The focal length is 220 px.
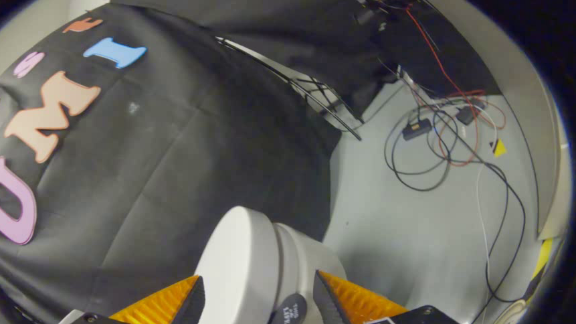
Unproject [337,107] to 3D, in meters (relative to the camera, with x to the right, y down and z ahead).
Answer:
(0.272, -0.344, 1.143)

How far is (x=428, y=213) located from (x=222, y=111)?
754 millimetres

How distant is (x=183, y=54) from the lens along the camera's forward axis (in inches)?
29.05

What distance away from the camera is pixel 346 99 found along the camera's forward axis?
3.473ft

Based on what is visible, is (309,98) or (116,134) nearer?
(116,134)

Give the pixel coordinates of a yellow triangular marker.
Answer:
[498,147]

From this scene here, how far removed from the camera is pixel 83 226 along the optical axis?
1.394ft

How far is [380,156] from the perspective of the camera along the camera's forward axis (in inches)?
31.71

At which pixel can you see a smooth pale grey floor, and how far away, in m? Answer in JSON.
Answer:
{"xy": [399, 226], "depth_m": 0.559}

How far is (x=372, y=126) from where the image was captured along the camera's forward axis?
0.958m

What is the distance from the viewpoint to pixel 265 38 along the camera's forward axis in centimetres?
85.5

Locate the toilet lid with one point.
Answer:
(232, 300)

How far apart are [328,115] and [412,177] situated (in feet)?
2.084

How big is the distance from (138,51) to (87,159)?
0.571 meters

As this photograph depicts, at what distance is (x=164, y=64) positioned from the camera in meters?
0.694

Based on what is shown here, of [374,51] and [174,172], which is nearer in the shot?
[174,172]

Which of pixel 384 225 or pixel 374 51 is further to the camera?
pixel 374 51

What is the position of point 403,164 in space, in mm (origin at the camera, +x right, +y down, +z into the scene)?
(395, -6, 677)

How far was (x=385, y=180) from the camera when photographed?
28.38 inches

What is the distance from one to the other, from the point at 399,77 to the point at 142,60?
3.574 ft

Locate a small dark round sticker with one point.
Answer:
(288, 312)
